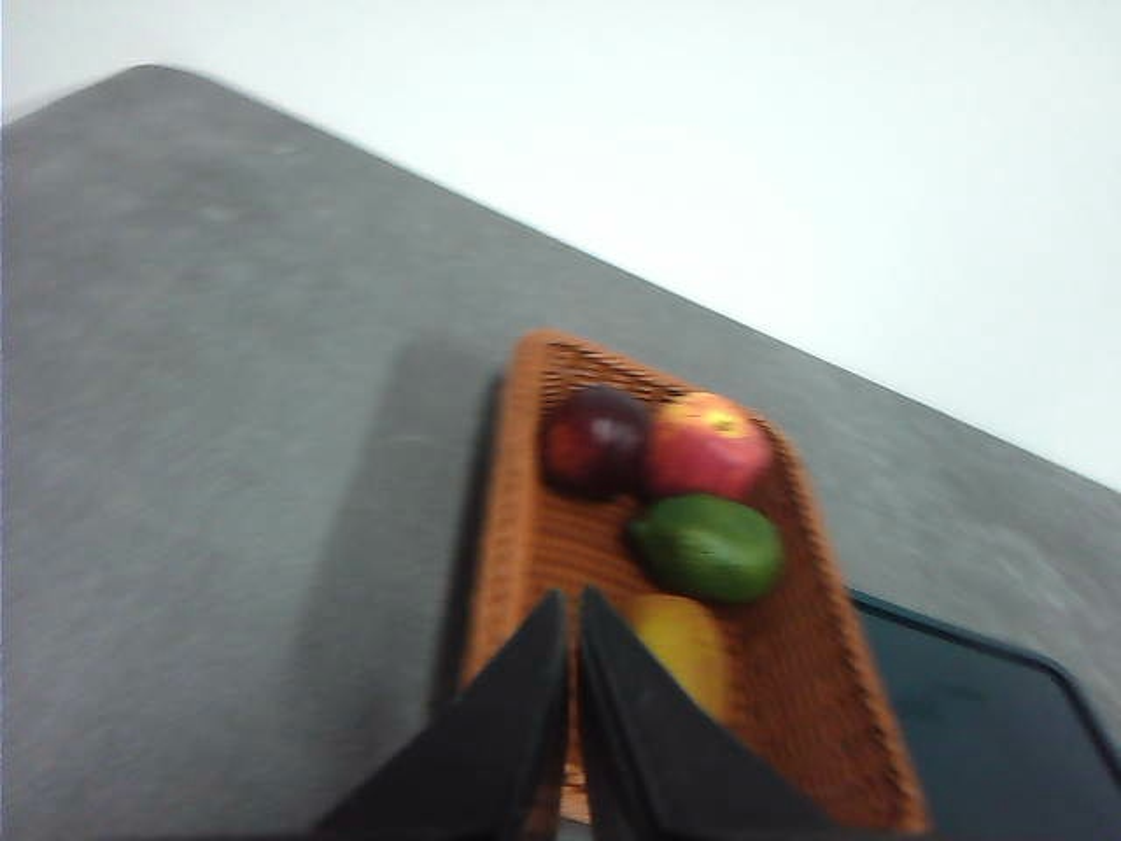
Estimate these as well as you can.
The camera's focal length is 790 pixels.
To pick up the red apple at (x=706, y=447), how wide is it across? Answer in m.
Maybe 0.071 m.

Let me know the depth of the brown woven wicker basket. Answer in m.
0.374 m, roughly.

